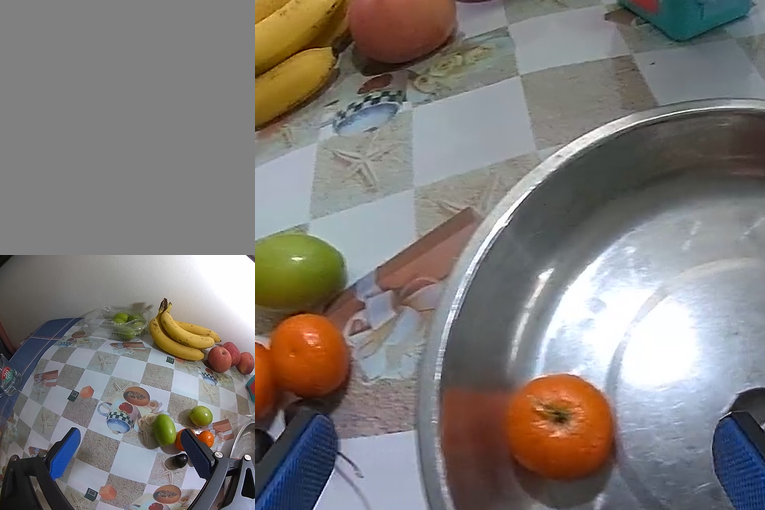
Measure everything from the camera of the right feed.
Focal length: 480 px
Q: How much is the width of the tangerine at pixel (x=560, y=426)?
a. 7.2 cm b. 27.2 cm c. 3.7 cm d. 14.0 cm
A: c.
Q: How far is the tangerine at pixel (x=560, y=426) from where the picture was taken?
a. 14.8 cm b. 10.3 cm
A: a.
